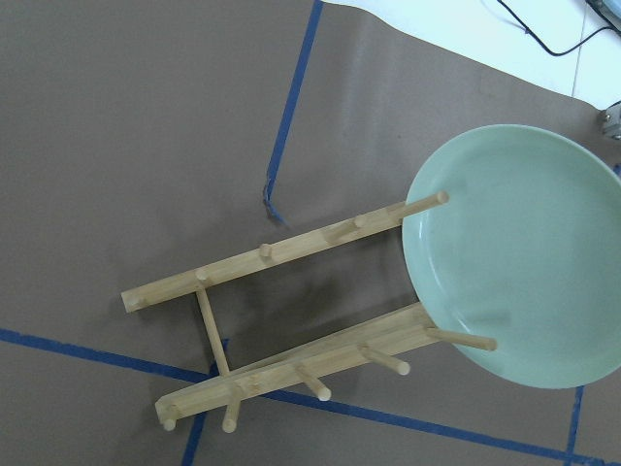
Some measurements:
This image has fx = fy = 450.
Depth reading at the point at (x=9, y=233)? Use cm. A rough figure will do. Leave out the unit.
39

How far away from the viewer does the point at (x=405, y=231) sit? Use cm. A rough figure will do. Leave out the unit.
38

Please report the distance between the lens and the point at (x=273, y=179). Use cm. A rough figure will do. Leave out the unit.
45

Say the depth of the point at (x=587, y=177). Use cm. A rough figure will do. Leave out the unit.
30

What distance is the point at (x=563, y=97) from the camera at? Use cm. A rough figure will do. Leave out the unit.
54

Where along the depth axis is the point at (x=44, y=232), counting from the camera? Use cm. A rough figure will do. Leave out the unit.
40

